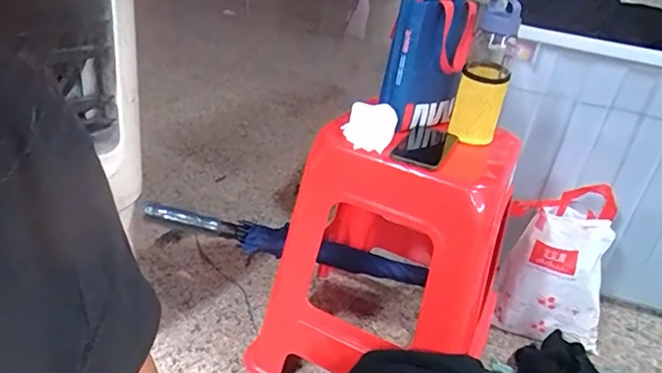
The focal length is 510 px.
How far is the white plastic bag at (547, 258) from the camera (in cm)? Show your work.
Opposite edges: (565, 191), (541, 340)
True size ≈ 34.9 cm
Size in pixels = √((565 - 541)² + (340 - 191)²) = 151 px
Depth = focal length × true size / size in pixels = 510 × 34.9 / 151 = 117.9 cm
